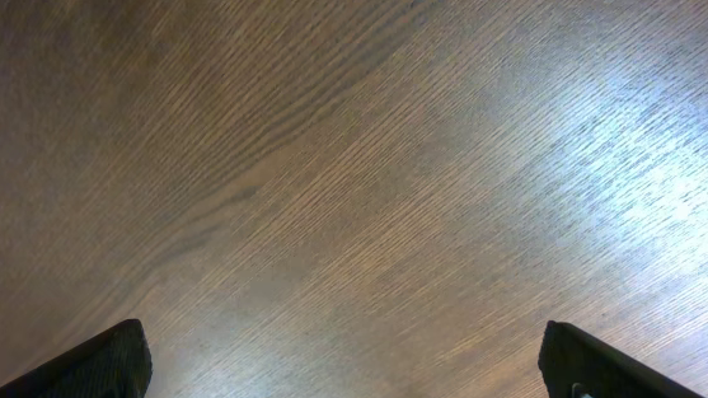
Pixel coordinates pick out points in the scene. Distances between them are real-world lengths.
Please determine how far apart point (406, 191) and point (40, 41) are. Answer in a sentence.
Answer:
That's roughly 0.220 meters.
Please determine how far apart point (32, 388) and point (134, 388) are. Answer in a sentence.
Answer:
That's roughly 0.029 meters.
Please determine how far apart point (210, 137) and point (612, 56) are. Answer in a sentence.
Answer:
That's roughly 0.224 meters.
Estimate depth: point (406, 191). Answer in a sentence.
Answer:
Its depth is about 0.250 meters.
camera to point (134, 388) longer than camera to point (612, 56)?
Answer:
No
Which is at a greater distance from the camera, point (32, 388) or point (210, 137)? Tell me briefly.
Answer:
point (210, 137)
